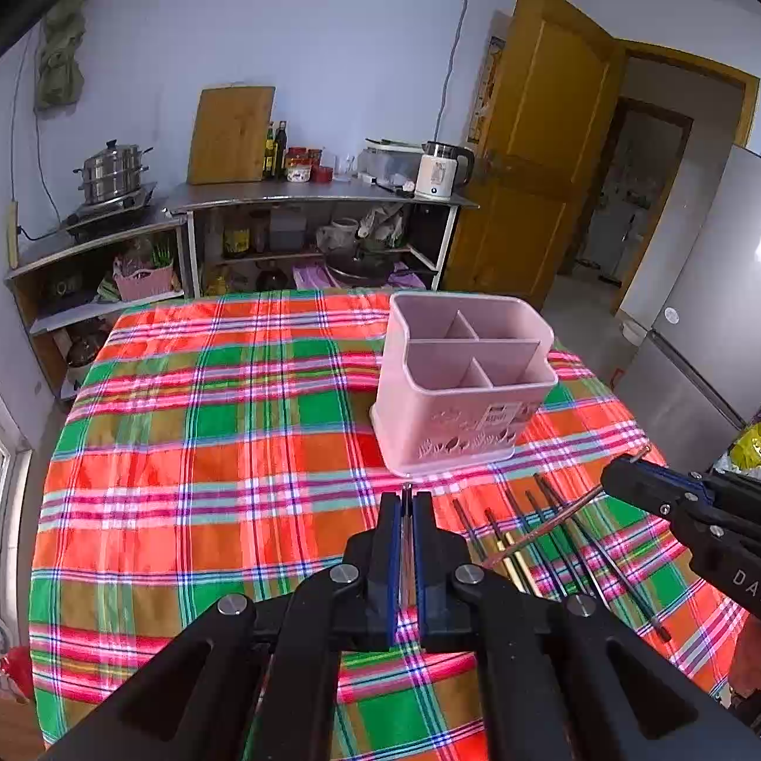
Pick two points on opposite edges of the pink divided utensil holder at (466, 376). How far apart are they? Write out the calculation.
Real size: about 17.2 cm
Opposite edges: (461, 468), (468, 294)
Size in the image = sqrt((468 - 461)^2 + (468 - 294)^2) = 174 px
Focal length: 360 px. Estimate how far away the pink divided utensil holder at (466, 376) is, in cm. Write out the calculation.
Distance from the camera = focal length * real size / size in the image = 360 * 17.2 / 174 = 35.6 cm
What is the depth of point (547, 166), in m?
1.400
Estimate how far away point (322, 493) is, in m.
0.307
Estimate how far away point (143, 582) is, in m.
0.206
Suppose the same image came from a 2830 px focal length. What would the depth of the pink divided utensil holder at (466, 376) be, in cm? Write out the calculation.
Distance from the camera = focal length * real size / size in the image = 2830 * 17.2 / 174 = 279.7 cm
